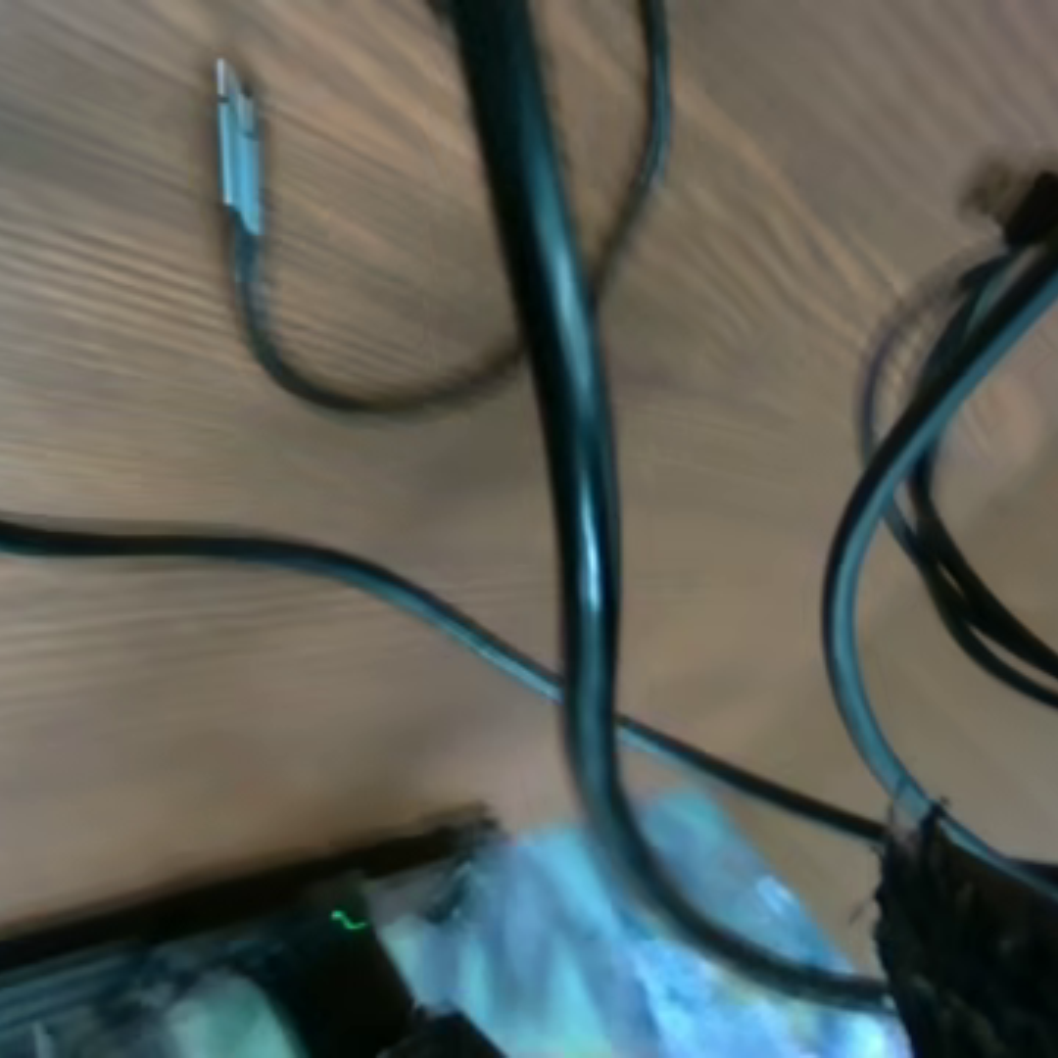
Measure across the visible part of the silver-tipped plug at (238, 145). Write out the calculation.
Real size: about 3.3 cm
Endpoints: (234, 68), (243, 229)
Size in pixels = sqrt((243 - 234)^2 + (229 - 68)^2) = 161 px
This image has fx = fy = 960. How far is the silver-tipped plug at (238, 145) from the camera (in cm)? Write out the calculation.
Distance = focal length * real size / size in pixels = 960 * 3.3 / 161 = 19.7 cm
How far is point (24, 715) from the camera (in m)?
0.280
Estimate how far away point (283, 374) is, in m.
0.243
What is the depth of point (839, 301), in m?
0.377
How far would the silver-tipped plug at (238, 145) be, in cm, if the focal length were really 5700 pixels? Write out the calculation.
Distance = focal length * real size / size in pixels = 5700 * 3.3 / 161 = 116.8 cm
